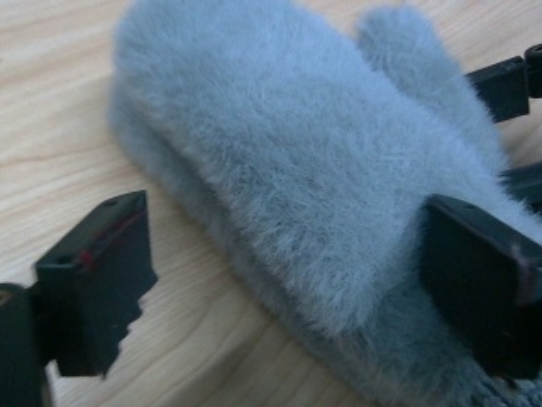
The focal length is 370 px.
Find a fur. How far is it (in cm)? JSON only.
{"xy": [297, 144], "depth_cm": 11.1}
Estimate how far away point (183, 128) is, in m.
0.103
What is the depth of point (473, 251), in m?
0.075
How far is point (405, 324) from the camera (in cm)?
9.8
